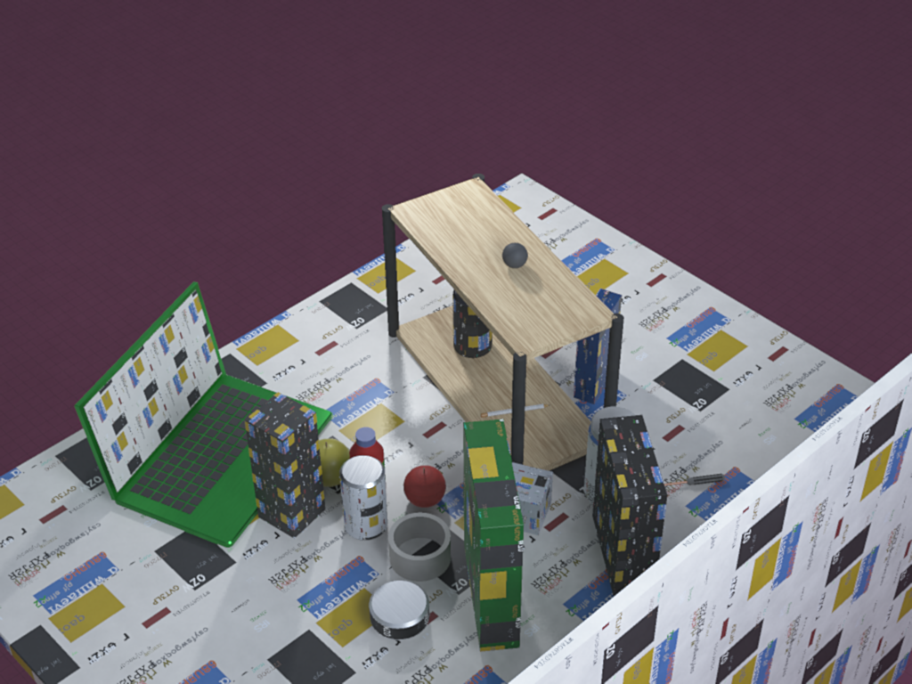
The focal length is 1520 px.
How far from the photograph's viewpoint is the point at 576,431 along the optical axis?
2422mm

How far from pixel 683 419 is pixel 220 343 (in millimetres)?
1425

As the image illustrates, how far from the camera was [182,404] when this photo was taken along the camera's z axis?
243.6 centimetres

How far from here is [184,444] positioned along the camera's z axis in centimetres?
240.9

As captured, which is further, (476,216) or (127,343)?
(127,343)

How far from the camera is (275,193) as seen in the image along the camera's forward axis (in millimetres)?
3975

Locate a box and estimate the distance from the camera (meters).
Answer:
[286, 464], 2.171 meters

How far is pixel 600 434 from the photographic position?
7.129ft

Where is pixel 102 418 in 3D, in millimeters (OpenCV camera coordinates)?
(-526, 114, 2262)

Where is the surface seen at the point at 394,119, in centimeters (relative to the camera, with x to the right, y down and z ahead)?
(-17.2, -61.9, 422.7)

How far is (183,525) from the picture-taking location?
2285 millimetres

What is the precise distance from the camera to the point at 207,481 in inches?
92.52

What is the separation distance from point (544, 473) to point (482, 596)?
0.972 feet

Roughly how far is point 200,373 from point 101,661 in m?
0.533

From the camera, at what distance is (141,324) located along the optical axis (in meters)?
3.594

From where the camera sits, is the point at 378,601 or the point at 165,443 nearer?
the point at 378,601

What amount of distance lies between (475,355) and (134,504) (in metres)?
0.612

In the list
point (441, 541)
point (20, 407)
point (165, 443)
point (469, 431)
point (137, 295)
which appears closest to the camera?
point (469, 431)
